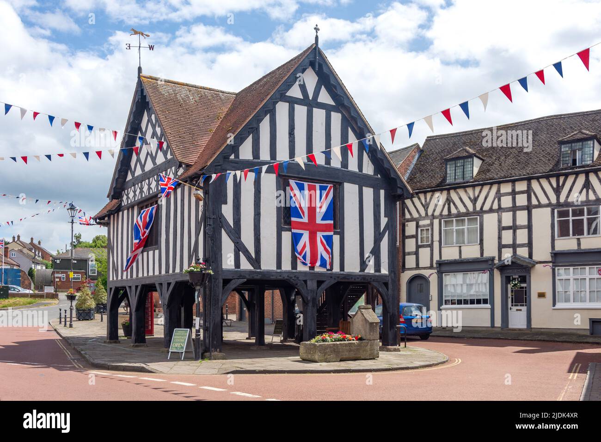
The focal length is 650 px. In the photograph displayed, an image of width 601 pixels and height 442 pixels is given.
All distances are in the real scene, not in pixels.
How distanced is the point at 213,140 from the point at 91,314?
25.7 meters

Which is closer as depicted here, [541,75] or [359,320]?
[541,75]

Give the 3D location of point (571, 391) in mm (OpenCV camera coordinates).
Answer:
(4965, 3120, 11820)

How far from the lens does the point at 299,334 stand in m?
24.0

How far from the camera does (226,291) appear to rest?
691 inches

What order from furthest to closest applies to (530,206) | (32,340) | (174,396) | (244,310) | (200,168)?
(244,310), (530,206), (32,340), (200,168), (174,396)

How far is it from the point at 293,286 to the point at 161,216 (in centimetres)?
509

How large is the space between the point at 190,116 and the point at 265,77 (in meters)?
2.92

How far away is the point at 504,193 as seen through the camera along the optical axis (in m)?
31.0

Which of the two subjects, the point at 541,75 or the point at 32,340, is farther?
the point at 32,340

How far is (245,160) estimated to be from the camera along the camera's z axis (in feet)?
60.5

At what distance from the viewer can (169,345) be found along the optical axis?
65.4ft

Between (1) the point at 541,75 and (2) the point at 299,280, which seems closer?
(1) the point at 541,75

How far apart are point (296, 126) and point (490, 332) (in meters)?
15.6

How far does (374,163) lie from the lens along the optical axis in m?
21.3

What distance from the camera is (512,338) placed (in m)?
27.2

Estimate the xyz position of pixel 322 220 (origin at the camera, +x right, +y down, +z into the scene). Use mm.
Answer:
(680, -21, 19578)

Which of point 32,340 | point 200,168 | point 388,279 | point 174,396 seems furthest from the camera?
point 32,340

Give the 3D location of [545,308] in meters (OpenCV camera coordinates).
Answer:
(11.07, 3.95, 29.12)

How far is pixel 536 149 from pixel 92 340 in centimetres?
2182

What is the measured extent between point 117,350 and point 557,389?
1359 centimetres
